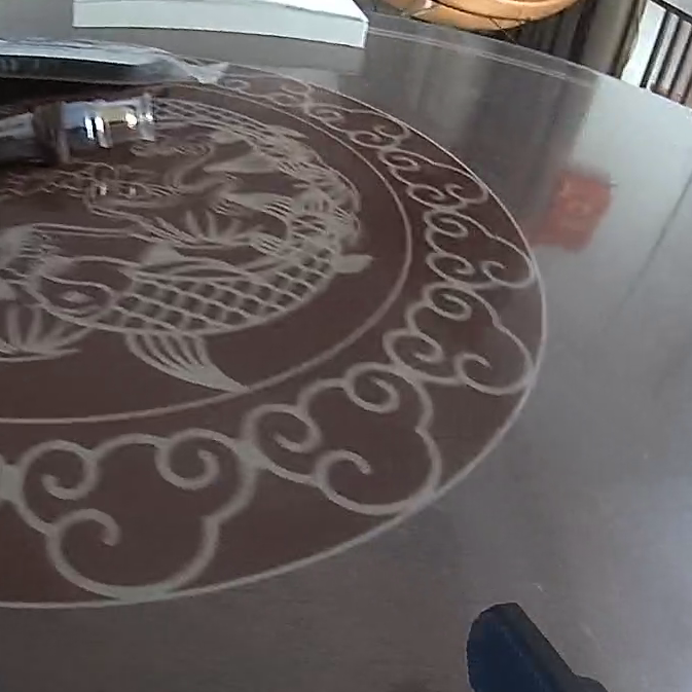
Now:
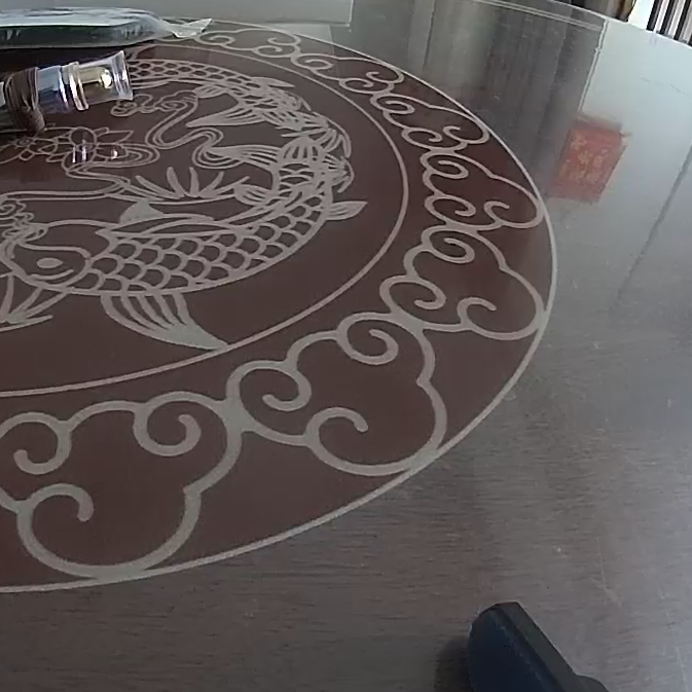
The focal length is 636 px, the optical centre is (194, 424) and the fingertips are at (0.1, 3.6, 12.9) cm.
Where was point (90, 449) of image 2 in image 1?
[116, 478]
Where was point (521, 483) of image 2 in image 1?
[507, 526]
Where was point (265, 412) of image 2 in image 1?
[278, 452]
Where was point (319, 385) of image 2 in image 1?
[327, 428]
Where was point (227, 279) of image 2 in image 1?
[243, 324]
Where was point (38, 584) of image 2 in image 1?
[67, 601]
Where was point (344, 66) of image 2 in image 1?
[354, 118]
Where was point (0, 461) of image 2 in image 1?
[29, 484]
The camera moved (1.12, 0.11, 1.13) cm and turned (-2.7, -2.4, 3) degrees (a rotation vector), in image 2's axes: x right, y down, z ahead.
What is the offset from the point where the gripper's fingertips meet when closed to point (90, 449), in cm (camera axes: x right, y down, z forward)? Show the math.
Match in image 1: (116, 478)
Lens distortion: small
Corrected for the turn = (116, 478) rotated by (2.7, 2.4, -3) degrees = (145, 451)
Disparity in x = 145 - 90 = 55 px
Pixels from centre = 145 - 194 = -49 px
Depth = (focal length × move right - pixels from centre × move ahead) / disparity = (636 × 1.12 - (-49) × 1.13) / 55 = (712.32 - (-55.37)) / 55 = 767.69 / 55 = 14.0 cm
Right of the camera = (x - centre x) × depth / focal length = (90 - 194) × 14.0 / 636 = -2.3 cm
Down from the camera = (y - centre y) × depth / focal length = (449 - 424) × 14.0 / 636 = 0.6 cm
From the fingertips = (right, down, depth) - fingertips = (-2.3, 0.6, 14.0) - (0.1, 3.6, 12.9) = (-2.4, -3.0, 1.1) cm
Between the fingers? no
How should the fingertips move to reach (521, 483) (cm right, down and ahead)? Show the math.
Match in image 1: (507, 526)
Lens distortion: too large to triangulate
Estimated depth ≈ 13.4 cm
Right of the camera ≈ 7.7 cm
Down from the camera ≈ 1.4 cm
From the fingertips = (right, down, depth) - fingertips = (7.7, 1.4, 13.4) - (0.1, 3.6, 12.9) = (7.6, -2.2, 0.5) cm
Between the fingers? no
